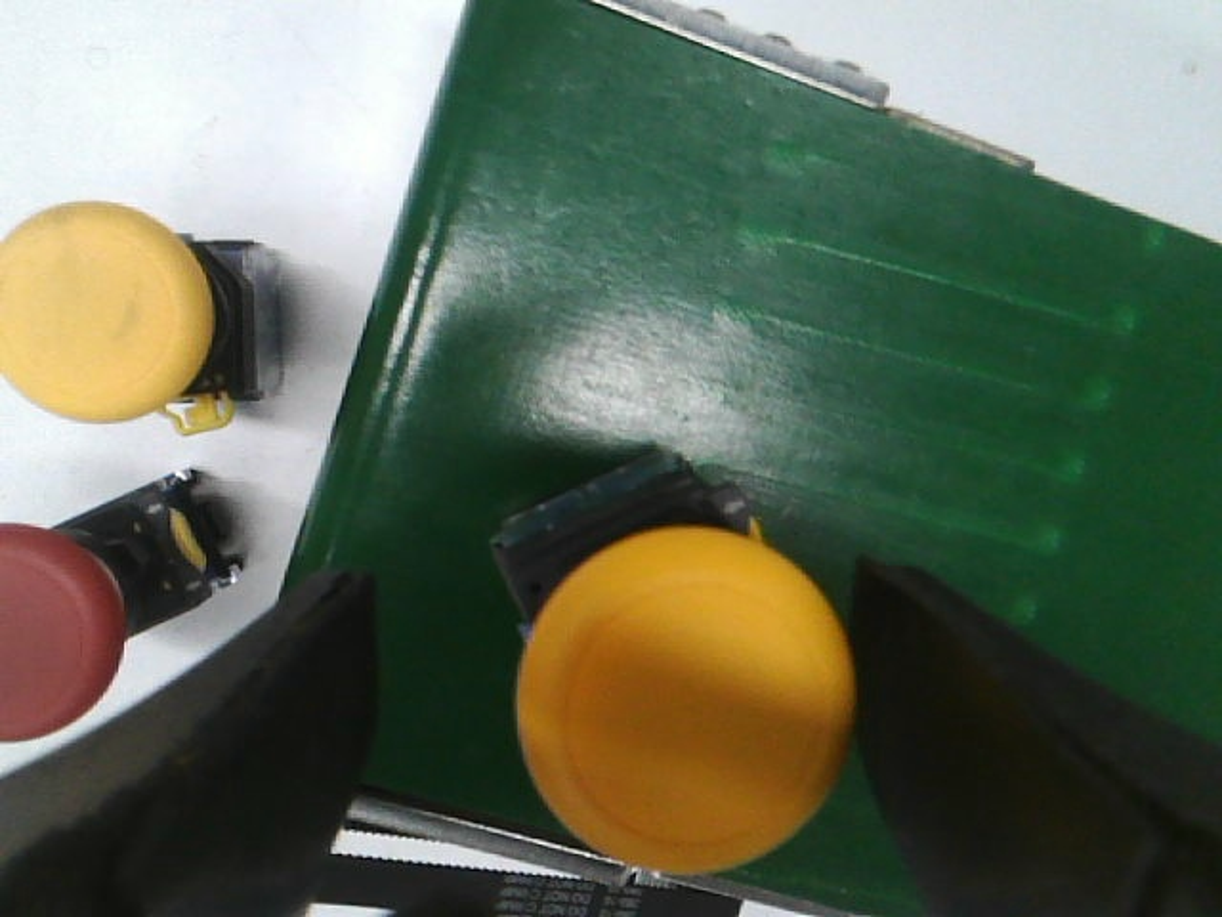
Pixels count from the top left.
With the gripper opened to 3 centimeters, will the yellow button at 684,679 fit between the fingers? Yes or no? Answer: No
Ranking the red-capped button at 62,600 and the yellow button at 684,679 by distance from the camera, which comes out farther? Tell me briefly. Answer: Probably the red-capped button.
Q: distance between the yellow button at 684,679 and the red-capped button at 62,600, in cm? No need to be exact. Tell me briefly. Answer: Roughly 12 centimeters in a straight line.
